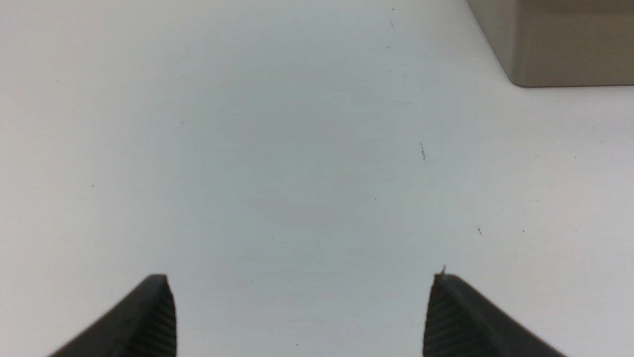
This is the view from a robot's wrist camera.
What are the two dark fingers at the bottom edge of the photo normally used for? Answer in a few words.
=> Gripping and picking up objects
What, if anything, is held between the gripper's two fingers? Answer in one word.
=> Nothing
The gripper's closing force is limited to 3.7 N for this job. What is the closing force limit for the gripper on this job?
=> The closing force limit is 3.7 N.
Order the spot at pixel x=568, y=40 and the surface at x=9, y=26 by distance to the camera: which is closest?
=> spot at pixel x=568, y=40
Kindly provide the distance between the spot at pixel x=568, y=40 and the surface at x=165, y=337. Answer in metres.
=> 0.364
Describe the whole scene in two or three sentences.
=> A pale, smooth surface with a few small dark marks and specks fills most of the view. Part of a plain greyish-brown object with a rounded corner is visible at the top right. Two dark, blurry gripper fingers show at the bottom edge.
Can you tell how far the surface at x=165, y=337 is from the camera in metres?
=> 0.106
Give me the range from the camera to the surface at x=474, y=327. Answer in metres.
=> 0.095
